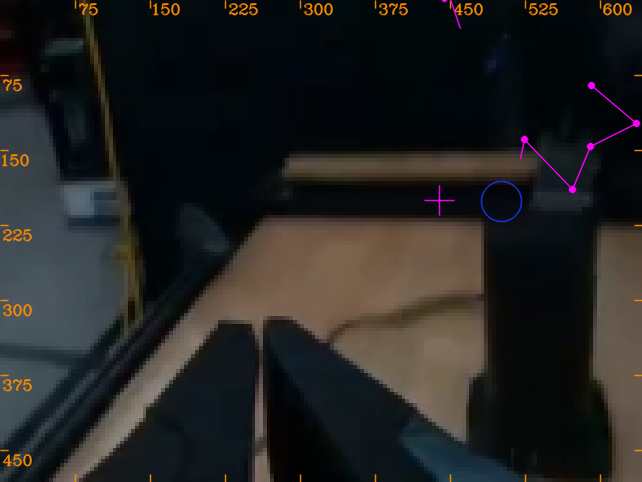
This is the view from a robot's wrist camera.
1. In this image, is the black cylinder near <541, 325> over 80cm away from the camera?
no
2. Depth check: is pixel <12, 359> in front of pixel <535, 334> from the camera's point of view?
no
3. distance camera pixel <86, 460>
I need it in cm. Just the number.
51.4
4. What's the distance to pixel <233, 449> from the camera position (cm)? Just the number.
6.6
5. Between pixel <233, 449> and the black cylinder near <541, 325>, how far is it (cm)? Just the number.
39.4
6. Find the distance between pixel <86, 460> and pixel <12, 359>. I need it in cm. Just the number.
195.4
